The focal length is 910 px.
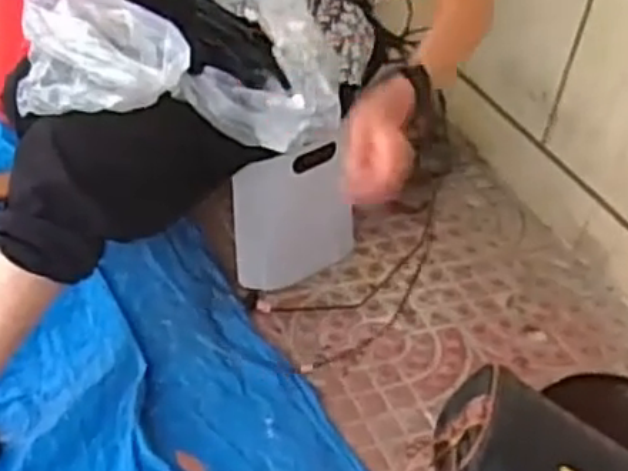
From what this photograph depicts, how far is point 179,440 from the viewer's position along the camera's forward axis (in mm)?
1113

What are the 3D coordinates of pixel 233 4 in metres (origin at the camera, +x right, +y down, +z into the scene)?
(-0.109, -0.311, 1.226)

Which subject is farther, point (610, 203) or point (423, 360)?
point (610, 203)

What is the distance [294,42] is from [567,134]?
568 millimetres

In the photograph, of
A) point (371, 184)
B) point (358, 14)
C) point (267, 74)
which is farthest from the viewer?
point (358, 14)

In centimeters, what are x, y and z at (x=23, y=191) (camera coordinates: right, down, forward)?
(-33.5, -5.0, 102.5)

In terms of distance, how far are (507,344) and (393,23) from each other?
1.638ft

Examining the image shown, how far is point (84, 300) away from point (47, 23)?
18.15 inches

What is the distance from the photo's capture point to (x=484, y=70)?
1.69 m

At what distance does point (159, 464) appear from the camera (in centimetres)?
106.0

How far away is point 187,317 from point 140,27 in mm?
437

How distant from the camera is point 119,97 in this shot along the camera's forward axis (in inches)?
39.41

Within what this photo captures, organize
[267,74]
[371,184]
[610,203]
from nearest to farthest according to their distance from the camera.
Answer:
[371,184] < [267,74] < [610,203]

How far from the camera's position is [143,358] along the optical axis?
123.3cm

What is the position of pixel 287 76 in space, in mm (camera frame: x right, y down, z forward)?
(-34, -199, 1144)

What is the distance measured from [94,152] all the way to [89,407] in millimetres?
325

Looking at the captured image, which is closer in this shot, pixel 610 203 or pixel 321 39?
pixel 321 39

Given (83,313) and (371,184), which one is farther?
(83,313)

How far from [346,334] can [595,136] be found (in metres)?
0.50

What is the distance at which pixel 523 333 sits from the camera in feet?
4.50

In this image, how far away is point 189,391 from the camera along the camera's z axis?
118.8cm

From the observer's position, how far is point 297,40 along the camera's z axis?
3.763 feet

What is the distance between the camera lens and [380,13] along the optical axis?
4.509 ft
